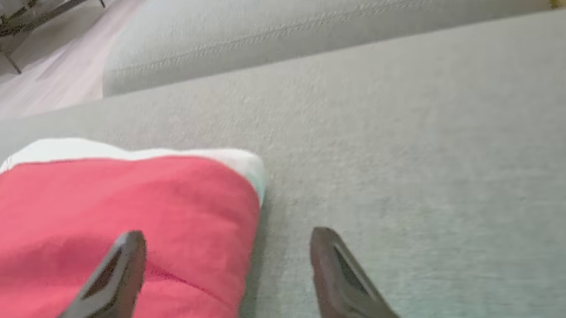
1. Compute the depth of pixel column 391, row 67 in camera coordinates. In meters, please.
0.275 m
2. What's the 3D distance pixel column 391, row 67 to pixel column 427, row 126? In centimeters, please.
7.5 cm
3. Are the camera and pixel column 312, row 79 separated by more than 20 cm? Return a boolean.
true
